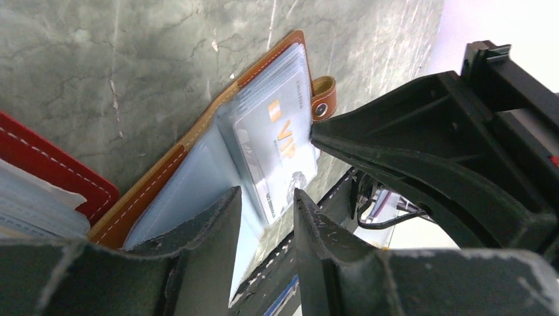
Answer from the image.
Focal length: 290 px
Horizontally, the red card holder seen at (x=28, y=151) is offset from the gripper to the left.
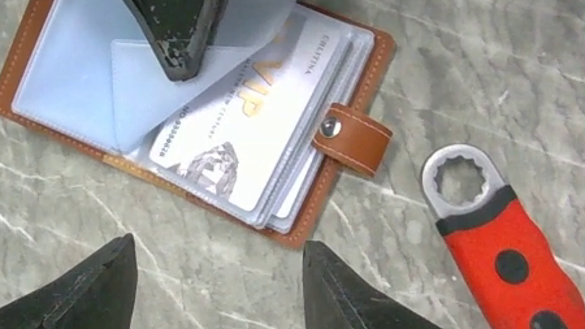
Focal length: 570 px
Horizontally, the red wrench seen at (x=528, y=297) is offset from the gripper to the right.
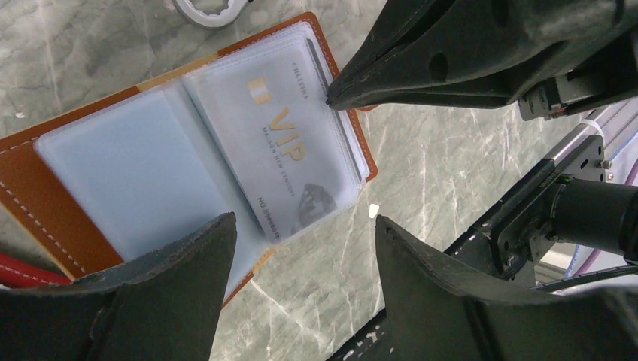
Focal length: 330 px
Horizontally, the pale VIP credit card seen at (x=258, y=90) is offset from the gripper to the left.
